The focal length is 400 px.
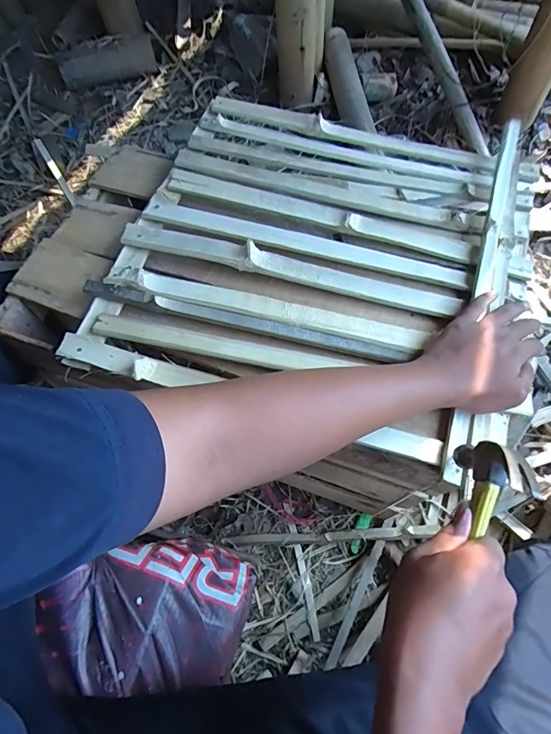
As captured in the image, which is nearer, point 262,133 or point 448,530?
point 448,530

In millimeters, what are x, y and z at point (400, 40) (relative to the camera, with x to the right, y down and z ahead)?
(347, -906, 1117)

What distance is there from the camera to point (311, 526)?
711 millimetres

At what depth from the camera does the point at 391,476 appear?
0.48 metres

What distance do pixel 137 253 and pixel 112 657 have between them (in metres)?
0.46

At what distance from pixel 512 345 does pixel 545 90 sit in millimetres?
926

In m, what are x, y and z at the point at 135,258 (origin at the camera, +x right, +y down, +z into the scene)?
(-0.175, -0.136, 0.506)

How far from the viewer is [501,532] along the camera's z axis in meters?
0.68

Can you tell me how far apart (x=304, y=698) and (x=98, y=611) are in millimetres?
240

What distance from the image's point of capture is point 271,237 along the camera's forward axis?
51.6cm

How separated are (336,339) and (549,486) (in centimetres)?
53.5

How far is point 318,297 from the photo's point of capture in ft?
1.64

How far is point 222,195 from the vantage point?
1.802 feet

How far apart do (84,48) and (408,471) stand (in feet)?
4.20

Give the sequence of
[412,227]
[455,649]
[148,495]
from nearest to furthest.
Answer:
[148,495]
[455,649]
[412,227]

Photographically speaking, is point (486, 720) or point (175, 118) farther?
point (175, 118)

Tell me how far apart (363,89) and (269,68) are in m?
0.24

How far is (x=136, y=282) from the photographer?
0.47 m

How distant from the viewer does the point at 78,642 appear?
0.44m

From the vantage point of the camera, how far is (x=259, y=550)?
71.2 centimetres

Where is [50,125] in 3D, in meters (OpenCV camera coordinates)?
(-0.557, -0.597, 0.996)

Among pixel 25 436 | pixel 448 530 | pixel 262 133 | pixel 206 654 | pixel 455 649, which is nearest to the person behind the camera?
pixel 25 436

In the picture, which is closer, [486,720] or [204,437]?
[204,437]
